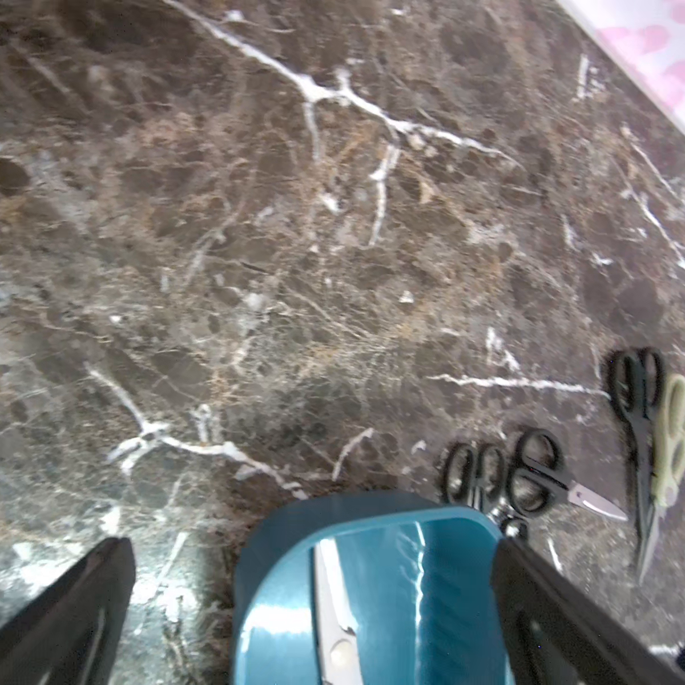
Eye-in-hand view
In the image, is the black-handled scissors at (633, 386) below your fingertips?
no
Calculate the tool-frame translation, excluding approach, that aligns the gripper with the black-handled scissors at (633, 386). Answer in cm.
30.7 to the right; 11.2 down
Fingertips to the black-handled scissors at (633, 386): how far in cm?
40.8
